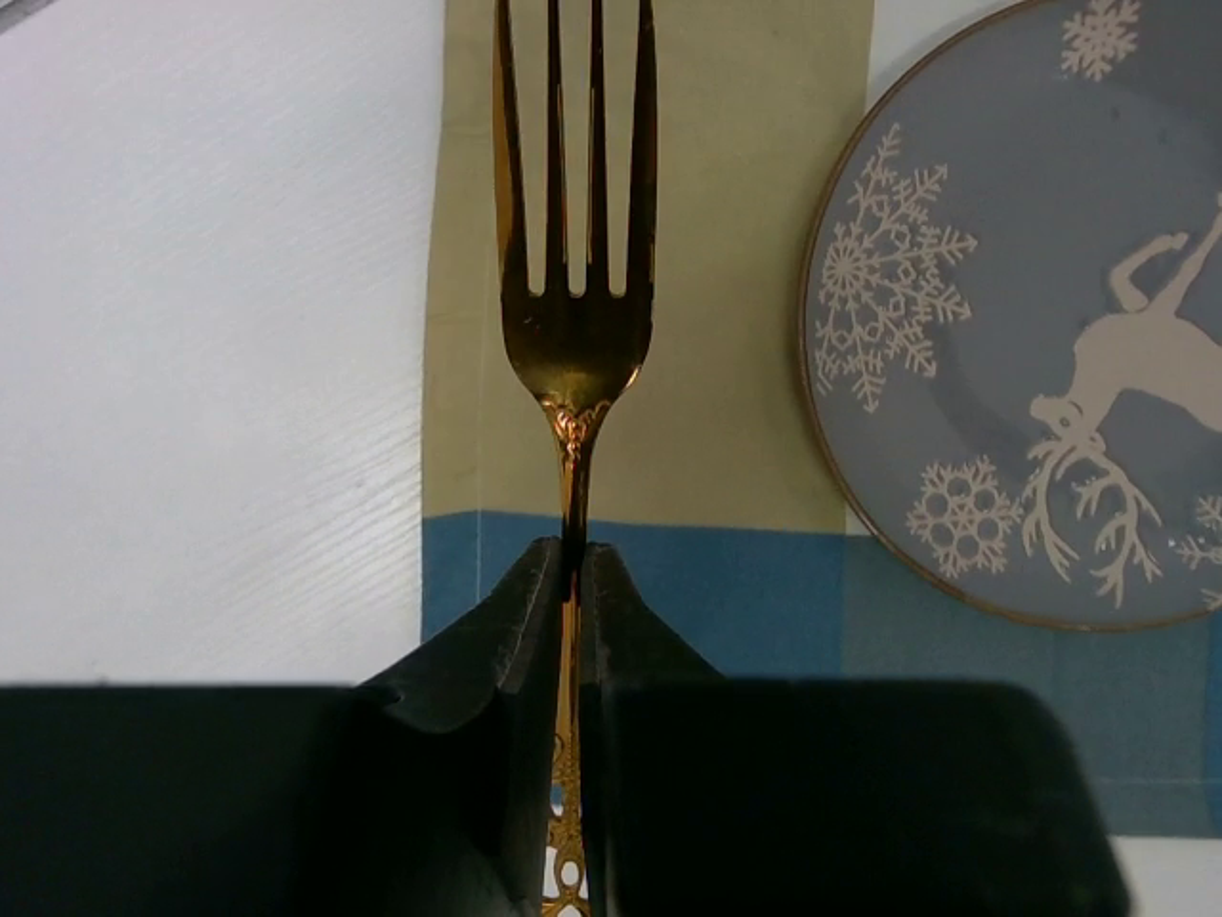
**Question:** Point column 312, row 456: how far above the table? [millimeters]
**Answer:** 0

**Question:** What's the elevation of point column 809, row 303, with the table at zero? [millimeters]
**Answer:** 17

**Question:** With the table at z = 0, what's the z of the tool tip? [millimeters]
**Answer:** 124

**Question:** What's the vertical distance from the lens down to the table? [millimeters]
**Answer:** 271

